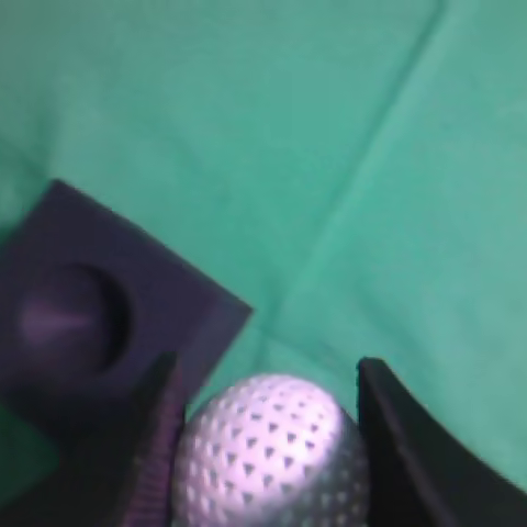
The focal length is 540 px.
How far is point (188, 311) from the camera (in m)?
0.206
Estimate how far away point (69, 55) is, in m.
0.330
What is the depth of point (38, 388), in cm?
20.6
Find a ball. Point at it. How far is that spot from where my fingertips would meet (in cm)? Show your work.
Where the fingertips would meet: at (267, 356), depth ≈ 12.1 cm
Ball: at (271, 455), depth ≈ 9.5 cm
Forward = object depth − fingertip depth = 9.5 − 12.1 = -2.6 cm
Right of the fingertips ≈ 0.1 cm
Down from the fingertips ≈ 1.2 cm
Straight-line distance = √(forward² + right² + down²) = √((-2.6)² + 0.1² + 1.2²) = 2.9 cm
